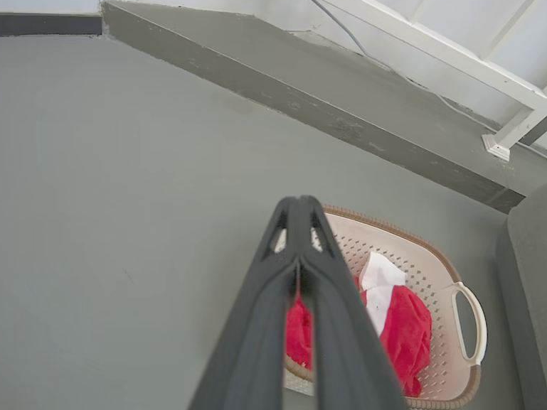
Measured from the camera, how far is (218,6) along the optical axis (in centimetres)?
81.7

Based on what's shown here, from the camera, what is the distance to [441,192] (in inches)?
32.59

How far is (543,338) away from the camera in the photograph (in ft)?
1.645

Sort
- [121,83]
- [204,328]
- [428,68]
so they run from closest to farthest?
[204,328] → [121,83] → [428,68]

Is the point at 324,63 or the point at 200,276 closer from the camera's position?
the point at 200,276

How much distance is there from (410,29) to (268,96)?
342mm

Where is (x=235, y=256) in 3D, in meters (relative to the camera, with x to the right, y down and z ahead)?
(-0.058, 0.080, 0.546)

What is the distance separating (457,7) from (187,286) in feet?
3.171

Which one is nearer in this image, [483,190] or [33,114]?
[33,114]

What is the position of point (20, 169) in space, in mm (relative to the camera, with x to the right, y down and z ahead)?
(-371, -52, 510)

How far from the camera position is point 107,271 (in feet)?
1.547

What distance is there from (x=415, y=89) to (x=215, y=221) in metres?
0.729

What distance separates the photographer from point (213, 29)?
77.1 cm

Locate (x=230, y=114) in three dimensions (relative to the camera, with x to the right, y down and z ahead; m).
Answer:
(-0.092, -0.195, 0.733)

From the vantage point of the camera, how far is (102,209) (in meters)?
0.519

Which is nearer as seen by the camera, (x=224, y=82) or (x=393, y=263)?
(x=393, y=263)

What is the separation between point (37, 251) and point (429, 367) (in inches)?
21.42

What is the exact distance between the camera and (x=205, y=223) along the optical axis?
56.3 cm

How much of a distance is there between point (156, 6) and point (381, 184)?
639mm

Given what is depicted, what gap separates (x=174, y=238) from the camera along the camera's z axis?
0.530 metres

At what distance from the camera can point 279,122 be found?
77.5cm

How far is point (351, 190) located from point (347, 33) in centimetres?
50.9

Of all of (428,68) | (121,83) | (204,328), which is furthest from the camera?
(428,68)
